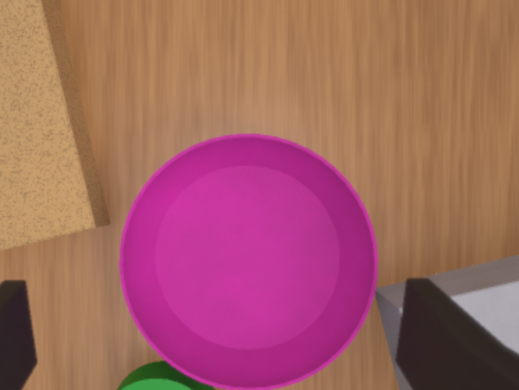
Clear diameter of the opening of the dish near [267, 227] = 9.6 cm
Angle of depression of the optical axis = 88 deg
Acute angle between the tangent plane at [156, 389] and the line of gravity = 90 deg
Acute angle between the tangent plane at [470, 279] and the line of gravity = 0 deg
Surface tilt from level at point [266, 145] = 60 deg
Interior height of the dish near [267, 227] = 1.4 cm
